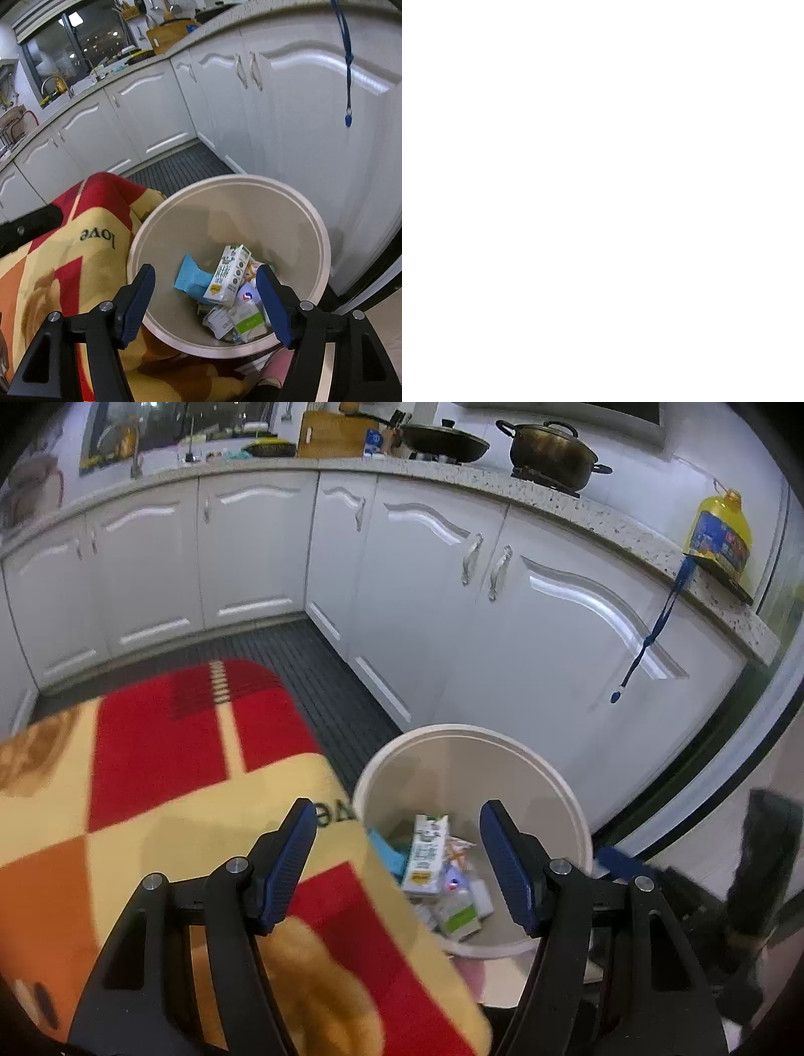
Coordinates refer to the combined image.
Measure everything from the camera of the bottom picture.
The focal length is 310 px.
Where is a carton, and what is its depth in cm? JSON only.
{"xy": [427, 853], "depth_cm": 38.8}
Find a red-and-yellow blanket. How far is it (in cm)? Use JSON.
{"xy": [164, 803], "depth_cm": 16.0}
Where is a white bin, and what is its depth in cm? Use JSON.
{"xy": [466, 736], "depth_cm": 37.7}
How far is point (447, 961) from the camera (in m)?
0.143
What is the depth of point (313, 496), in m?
0.930
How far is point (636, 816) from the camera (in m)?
0.381
